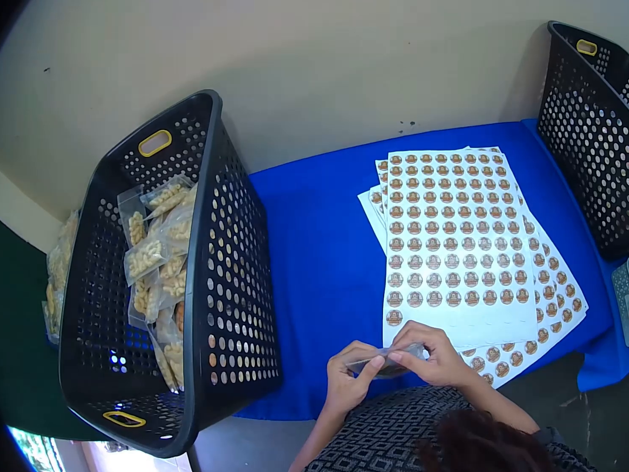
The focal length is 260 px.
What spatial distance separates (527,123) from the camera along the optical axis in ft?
1.672

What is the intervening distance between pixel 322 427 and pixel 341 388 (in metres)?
0.072

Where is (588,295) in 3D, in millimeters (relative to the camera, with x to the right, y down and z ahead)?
(589, 138, 315)

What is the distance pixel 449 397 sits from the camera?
1.006 ft

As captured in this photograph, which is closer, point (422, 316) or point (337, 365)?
point (337, 365)

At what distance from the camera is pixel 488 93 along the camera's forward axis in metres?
0.503

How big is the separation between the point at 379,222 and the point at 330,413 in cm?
39.8

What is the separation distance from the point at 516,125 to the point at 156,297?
1.029m

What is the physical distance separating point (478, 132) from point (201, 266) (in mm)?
715

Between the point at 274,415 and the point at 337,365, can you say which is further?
the point at 274,415

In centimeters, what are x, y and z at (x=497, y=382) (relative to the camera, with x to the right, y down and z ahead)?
(32.9, 28.2, 34.0)

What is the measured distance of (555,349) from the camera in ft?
1.051

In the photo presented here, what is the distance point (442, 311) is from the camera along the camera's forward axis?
0.437 meters

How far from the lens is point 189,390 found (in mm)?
181

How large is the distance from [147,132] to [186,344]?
46.4 cm

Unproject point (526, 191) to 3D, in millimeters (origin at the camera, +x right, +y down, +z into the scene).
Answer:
(497, -108, 460)

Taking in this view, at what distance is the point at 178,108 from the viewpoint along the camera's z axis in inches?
16.35

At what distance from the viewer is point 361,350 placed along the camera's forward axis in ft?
0.949

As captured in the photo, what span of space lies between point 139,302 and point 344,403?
51.6 cm

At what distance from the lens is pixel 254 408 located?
1.555 feet
